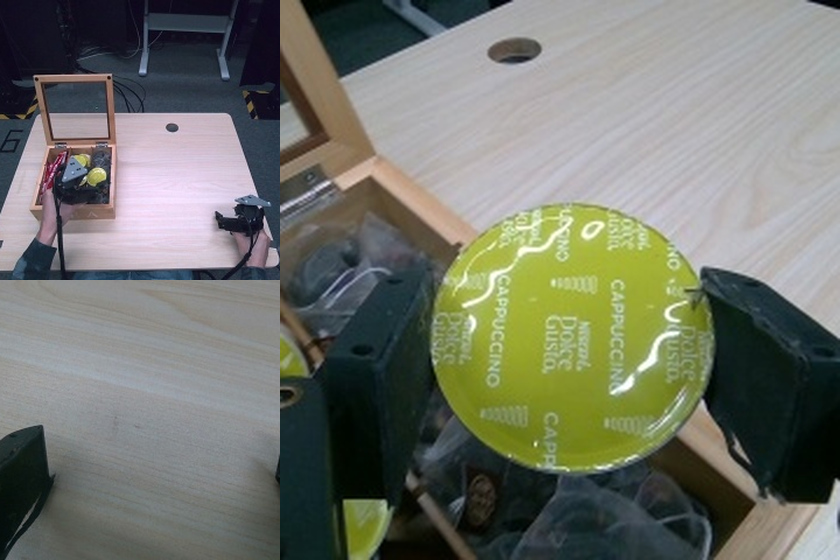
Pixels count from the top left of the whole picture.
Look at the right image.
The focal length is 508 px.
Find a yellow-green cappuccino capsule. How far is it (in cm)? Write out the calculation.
Position in the image: (570, 339)
Edge pixels: (432, 337), (714, 337)
Size in the image = 714 - 432 = 282 px
Physical size ≈ 4.8 cm
Depth = focal length · physical size / size in the image = 508 · 4.8 / 282 = 8.6 cm
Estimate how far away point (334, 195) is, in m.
0.24
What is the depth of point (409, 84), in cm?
44.1
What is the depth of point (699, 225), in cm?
30.9
